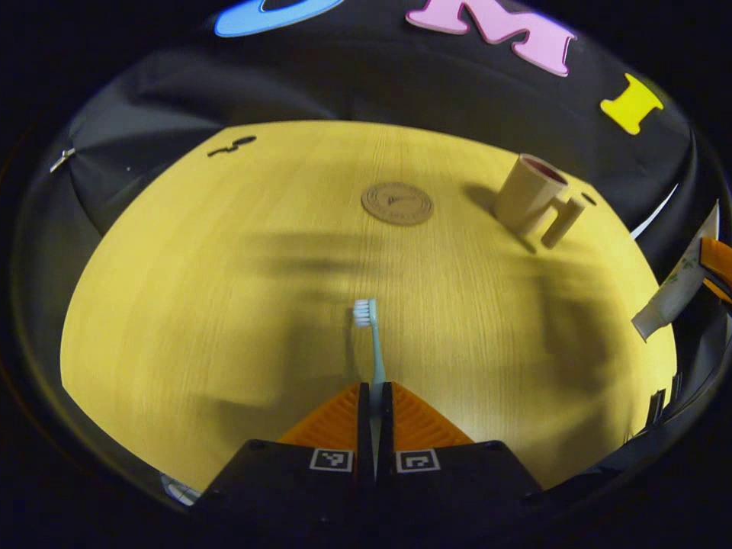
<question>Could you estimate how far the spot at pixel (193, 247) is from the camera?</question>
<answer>0.222m</answer>
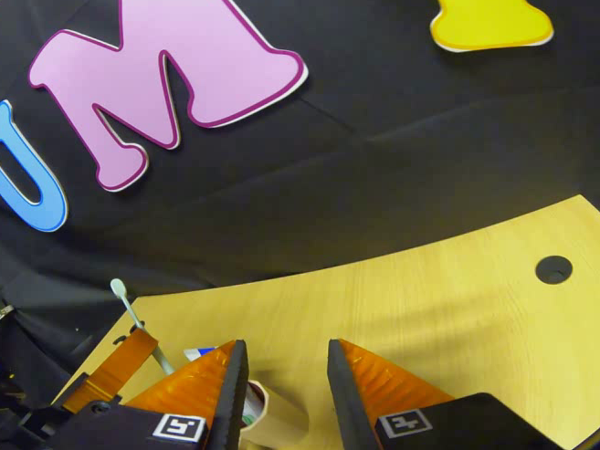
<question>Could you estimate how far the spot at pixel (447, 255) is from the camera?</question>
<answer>0.405m</answer>
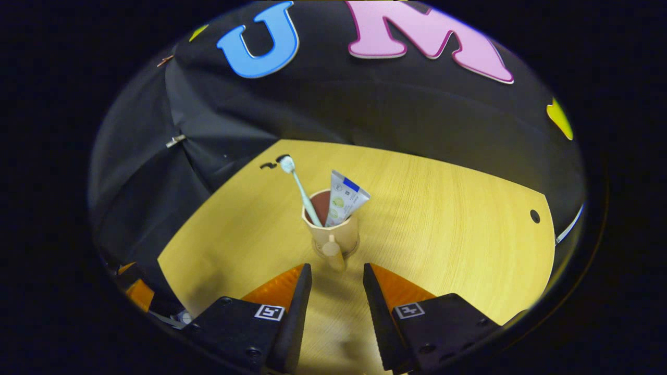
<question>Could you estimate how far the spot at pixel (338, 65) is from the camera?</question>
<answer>0.283m</answer>
